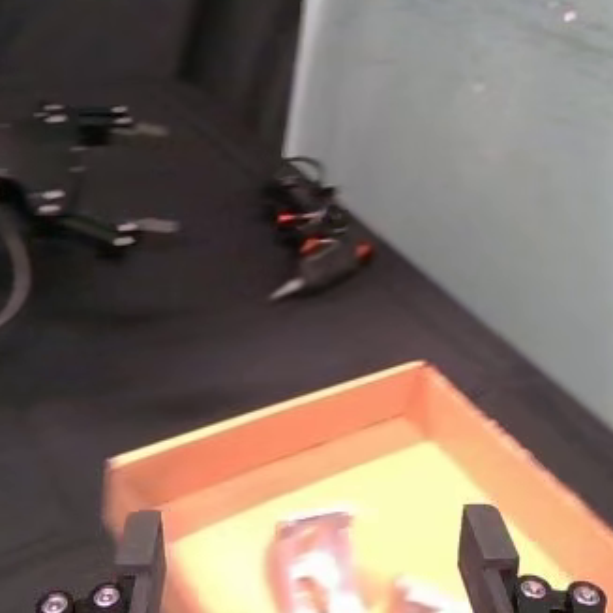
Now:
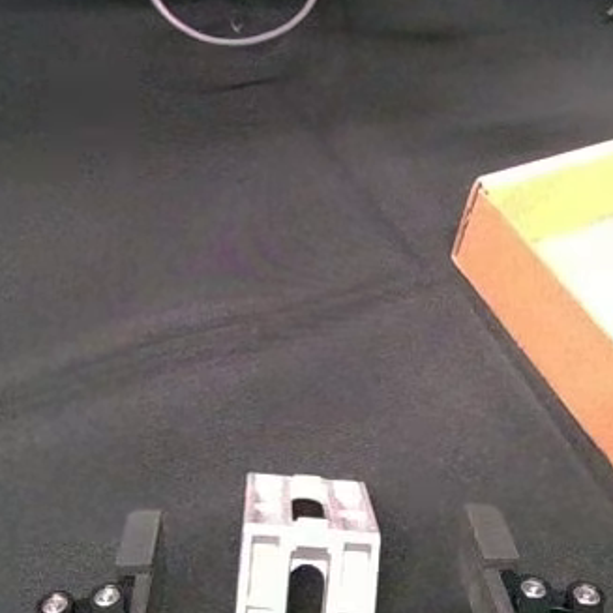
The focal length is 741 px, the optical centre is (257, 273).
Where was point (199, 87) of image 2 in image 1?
out of view
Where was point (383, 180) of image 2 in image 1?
[64, 450]
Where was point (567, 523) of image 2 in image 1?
out of view
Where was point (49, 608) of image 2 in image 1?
on the gripper
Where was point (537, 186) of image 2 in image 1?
[163, 460]
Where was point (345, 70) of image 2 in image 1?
[52, 351]
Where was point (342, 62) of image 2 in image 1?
[50, 344]
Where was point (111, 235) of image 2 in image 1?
out of view
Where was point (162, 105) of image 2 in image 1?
out of view
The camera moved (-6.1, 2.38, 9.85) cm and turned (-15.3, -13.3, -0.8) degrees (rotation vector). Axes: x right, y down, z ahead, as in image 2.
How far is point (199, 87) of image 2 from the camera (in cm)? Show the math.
In image 1: out of view, so can't triangulate
Depth by eye ≈ 34.6 cm
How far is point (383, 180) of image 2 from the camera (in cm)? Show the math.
In image 1: (64, 450)
Lens distortion: small
Corrected for the turn = (64, 450) rotated by (15.3, 13.3, 0.8) degrees = (243, 244)
Disparity in x = 243 − 383 = -140 px
Pixels from centre = 243 − 257 = -14 px
Depth = (focal length × move right − pixels from centre × move ahead) / disparity = (741 × (-6.1) − (-14) × 9.85) / (-140) = (-4520.1 − (-137.9)) / (-140) = -4382.2 / (-140) = 31.3 cm
